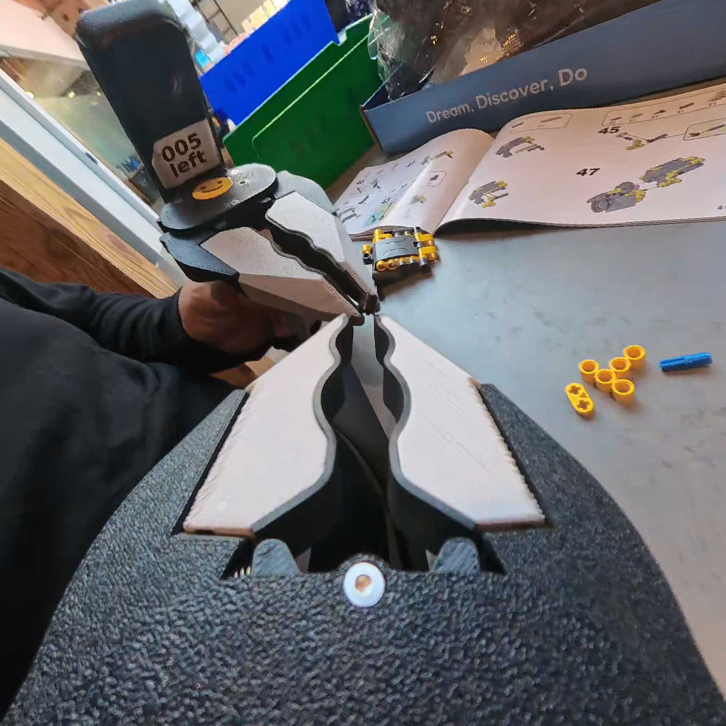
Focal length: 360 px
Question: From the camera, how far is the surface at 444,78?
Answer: 365 mm

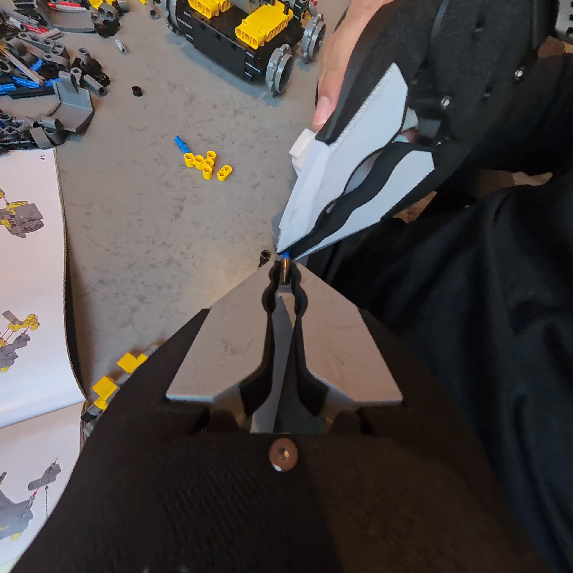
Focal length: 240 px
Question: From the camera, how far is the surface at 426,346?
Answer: 174 mm

